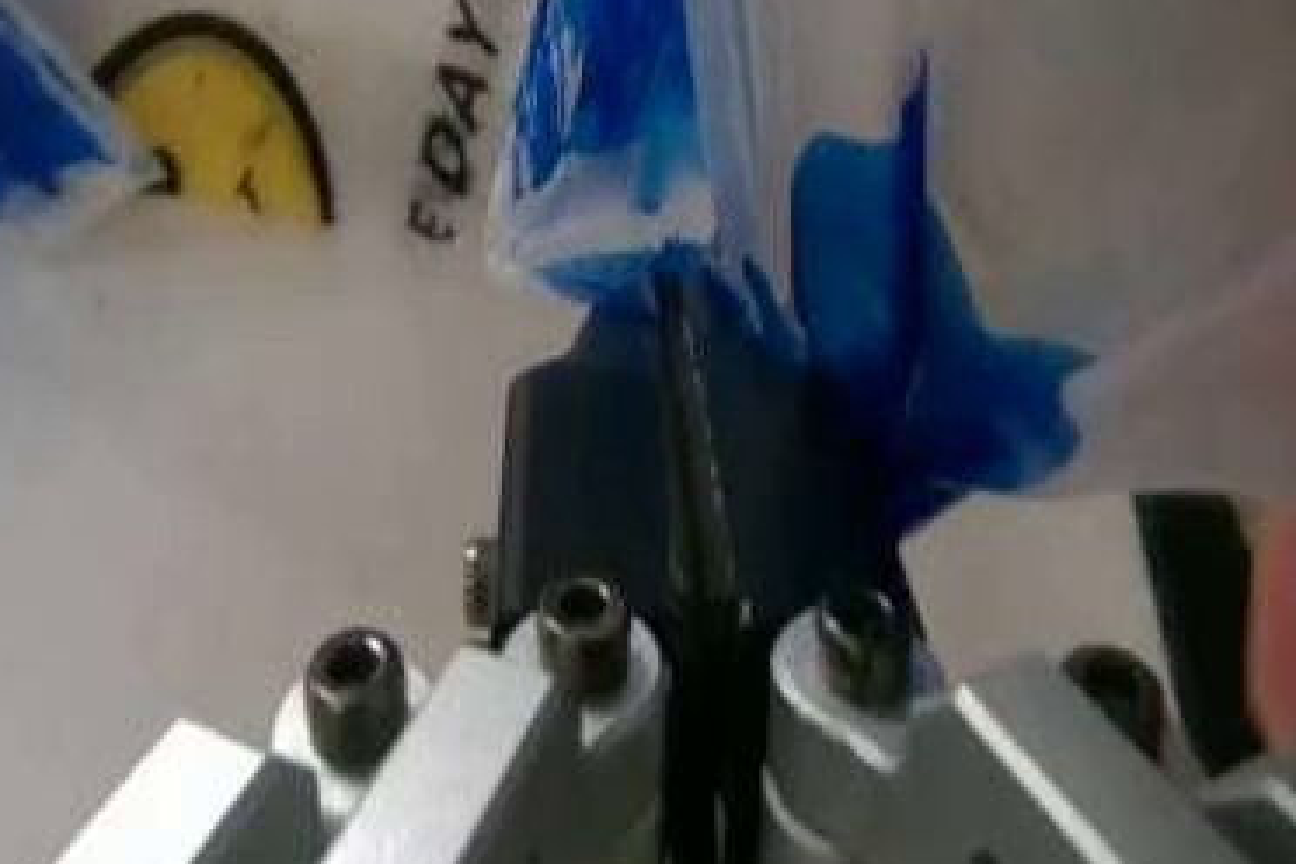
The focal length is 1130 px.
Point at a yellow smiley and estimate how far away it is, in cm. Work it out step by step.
Pixel: (210, 99)
Edge pixels: (164, 168), (295, 88)
Apparent size = √((295 - 164)² + (168 - 88)²) = 153 px
Physical size ≈ 4.0 cm
Distance from the camera = focal length × physical size / apparent size = 1130 × 4.0 / 153 = 29.5 cm
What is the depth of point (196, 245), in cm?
32.7
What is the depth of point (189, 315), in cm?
32.2
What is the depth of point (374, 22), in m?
0.308
